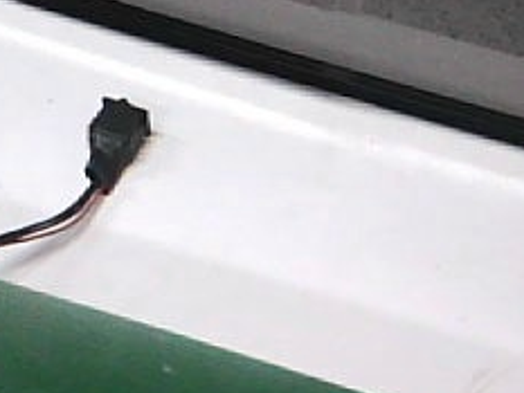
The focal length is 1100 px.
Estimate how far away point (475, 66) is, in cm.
44.9
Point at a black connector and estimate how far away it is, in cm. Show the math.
Location: (120, 126)
Opposite edges: (92, 180), (132, 107)
Size in the image = sqrt((132 - 92)^2 + (180 - 107)^2) = 83 px
True size ≈ 3.6 cm
Distance = focal length * true size / size in the image = 1100 * 3.6 / 83 = 47.7 cm
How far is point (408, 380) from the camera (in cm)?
41.0
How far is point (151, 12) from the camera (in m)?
0.499
